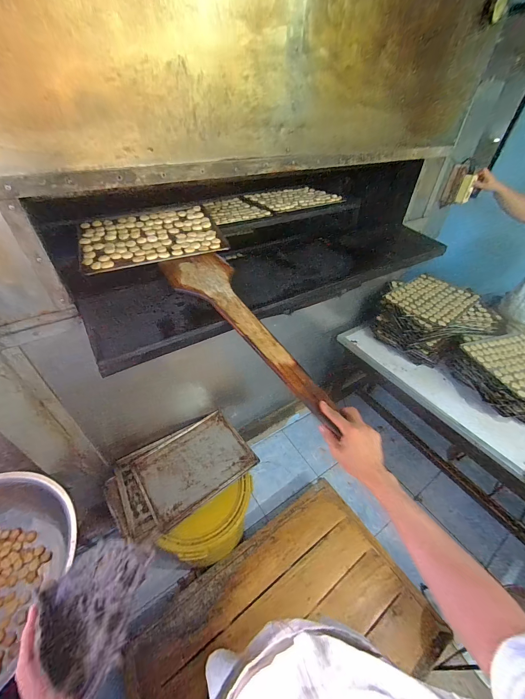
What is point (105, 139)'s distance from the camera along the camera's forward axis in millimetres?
594

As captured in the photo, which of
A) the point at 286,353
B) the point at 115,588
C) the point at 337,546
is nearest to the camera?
the point at 115,588

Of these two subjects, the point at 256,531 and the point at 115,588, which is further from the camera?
the point at 256,531

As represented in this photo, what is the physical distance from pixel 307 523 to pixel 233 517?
49.6 cm

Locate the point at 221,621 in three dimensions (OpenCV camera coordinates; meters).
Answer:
(-0.163, 1.089, 1.100)

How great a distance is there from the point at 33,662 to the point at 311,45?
51.19 inches

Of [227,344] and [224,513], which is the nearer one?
[224,513]

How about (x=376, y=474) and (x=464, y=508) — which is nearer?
(x=376, y=474)

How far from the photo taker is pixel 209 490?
1.121 metres

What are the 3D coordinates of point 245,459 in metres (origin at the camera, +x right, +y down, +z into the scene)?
(-0.074, 0.491, 1.223)

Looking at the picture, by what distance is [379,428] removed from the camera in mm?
1935

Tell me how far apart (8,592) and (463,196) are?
2401 millimetres

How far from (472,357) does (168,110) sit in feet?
4.666

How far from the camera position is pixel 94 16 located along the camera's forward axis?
0.491 metres

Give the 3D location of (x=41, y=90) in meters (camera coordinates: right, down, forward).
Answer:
(-0.412, -0.482, 0.513)

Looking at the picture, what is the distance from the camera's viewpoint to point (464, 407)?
1226 mm

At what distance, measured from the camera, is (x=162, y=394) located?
55.69 inches

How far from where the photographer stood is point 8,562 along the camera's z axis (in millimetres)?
973

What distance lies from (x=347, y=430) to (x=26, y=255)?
2.646ft

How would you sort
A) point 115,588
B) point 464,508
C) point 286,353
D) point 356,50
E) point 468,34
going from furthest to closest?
point 464,508 → point 468,34 → point 356,50 → point 286,353 → point 115,588

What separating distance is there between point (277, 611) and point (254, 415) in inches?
34.67

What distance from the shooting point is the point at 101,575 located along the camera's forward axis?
459 mm

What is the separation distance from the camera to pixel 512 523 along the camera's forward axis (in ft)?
4.495
